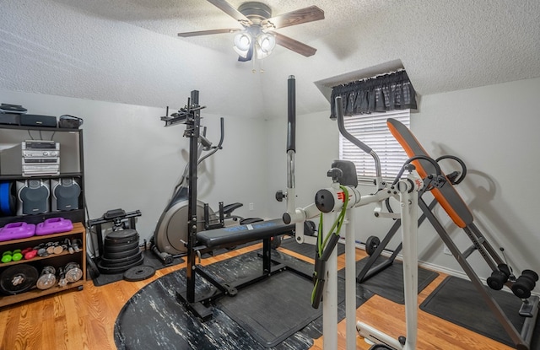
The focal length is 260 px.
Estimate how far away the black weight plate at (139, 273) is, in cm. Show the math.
Edges: (123, 277), (155, 269)
Real size ≈ 34.7 cm
Size in pixels = √((155 - 123)² + (277 - 269)²) = 33 px
Distance = focal length × real size / size in pixels = 260 × 34.7 / 33 = 273.4 cm
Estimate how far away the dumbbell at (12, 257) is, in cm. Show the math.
Edges: (0, 259), (23, 255)
Real size ≈ 20.1 cm
Size in pixels = √((23 - 0)² + (259 - 255)²) = 23 px
Distance = focal length × real size / size in pixels = 260 × 20.1 / 23 = 227.2 cm
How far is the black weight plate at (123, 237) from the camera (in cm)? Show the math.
Edges: (104, 238), (138, 235)
Real size ≈ 37.6 cm
Size in pixels = √((138 - 104)² + (238 - 235)²) = 34 px
Distance = focal length × real size / size in pixels = 260 × 37.6 / 34 = 287.5 cm
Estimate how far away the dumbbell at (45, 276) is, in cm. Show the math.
Edges: (46, 266), (46, 289)
Real size ≈ 20.8 cm
Size in pixels = 289 - 266 = 23 px
Distance = focal length × real size / size in pixels = 260 × 20.8 / 23 = 235.1 cm
